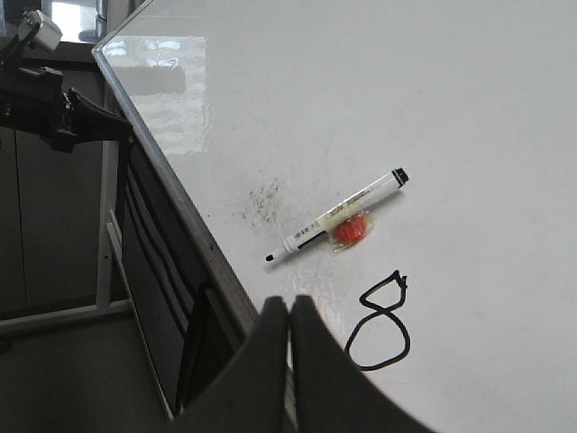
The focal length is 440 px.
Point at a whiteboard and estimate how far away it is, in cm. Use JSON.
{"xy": [277, 105], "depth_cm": 50.9}
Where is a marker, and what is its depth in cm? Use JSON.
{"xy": [383, 187], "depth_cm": 37.4}
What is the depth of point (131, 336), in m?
1.261
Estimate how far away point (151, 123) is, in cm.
62.9
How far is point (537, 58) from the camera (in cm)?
36.3
